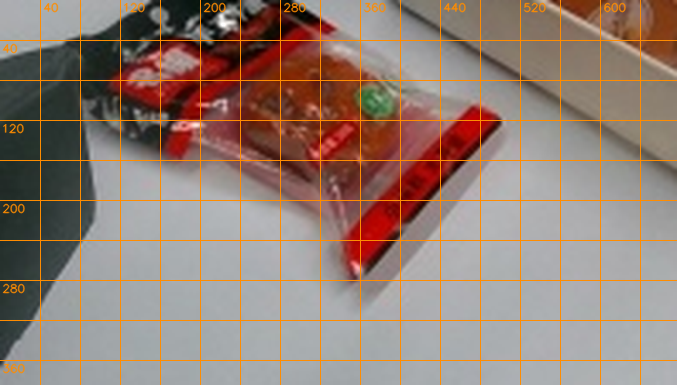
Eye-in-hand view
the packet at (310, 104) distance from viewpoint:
292mm
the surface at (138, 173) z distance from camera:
288mm
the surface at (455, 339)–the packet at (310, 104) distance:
103mm
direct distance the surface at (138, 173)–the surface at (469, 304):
132mm
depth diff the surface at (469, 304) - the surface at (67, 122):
186mm
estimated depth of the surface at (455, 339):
260mm
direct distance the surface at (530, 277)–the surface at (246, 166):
115mm
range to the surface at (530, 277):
279mm
